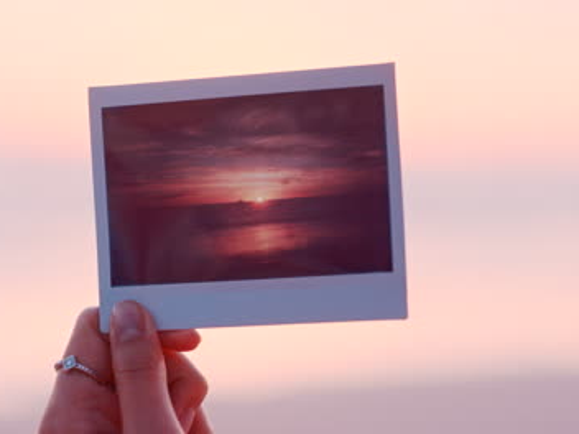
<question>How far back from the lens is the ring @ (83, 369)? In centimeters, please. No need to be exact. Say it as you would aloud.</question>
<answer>Fifty-two centimetres.</answer>
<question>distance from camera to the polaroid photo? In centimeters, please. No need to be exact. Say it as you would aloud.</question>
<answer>Forty-nine centimetres.</answer>
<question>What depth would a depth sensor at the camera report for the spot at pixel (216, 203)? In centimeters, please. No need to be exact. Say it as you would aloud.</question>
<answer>Fifty centimetres.</answer>
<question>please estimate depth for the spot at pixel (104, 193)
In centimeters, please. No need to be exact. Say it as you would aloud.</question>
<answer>Fifty centimetres.</answer>
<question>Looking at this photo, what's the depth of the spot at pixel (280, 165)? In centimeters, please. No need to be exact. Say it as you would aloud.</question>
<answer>Forty-nine centimetres.</answer>
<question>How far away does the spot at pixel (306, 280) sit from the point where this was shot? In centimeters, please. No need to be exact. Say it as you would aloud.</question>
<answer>Forty-nine centimetres.</answer>
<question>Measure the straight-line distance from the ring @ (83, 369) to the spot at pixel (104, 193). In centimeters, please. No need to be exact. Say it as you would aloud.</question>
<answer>Seven centimetres.</answer>
